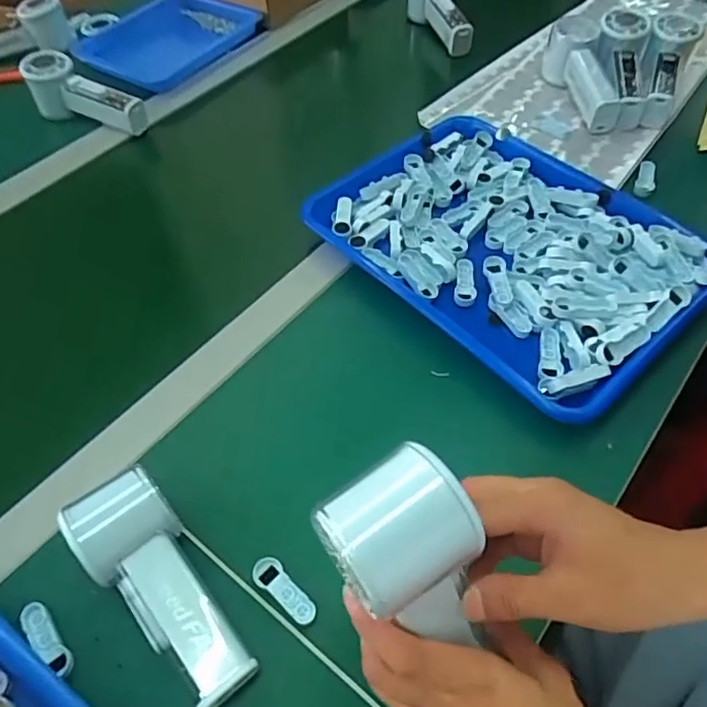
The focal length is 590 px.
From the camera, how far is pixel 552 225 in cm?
58.0

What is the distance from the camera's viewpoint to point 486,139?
646 mm

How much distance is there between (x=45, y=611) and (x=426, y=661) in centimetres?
25.2

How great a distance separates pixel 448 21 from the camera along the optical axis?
788mm

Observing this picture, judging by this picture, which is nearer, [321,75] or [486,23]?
[321,75]

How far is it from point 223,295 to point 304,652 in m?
0.804

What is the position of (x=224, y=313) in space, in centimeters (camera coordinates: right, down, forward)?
(-24.4, -7.5, 111.6)

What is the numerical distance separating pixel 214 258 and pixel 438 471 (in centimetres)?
86.9

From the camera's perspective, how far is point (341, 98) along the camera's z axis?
1.030m

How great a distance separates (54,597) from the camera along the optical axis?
382 millimetres

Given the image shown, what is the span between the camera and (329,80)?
982 millimetres

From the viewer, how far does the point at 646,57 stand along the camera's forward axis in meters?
0.702

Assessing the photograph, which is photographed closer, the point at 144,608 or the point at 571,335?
the point at 144,608

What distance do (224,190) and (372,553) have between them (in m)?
0.857

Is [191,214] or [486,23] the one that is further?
[486,23]

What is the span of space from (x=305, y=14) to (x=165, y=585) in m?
0.781

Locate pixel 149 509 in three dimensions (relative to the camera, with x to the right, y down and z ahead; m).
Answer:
(-0.129, 0.099, 0.374)

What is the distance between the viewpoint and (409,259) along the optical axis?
54.7cm

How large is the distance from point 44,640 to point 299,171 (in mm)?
870

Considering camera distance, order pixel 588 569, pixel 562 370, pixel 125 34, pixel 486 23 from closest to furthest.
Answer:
pixel 588 569 → pixel 562 370 → pixel 125 34 → pixel 486 23

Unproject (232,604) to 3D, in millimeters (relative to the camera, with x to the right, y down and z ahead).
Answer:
(-79, 163, 383)

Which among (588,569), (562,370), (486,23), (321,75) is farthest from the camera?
(486,23)

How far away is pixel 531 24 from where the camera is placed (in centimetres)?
153.3
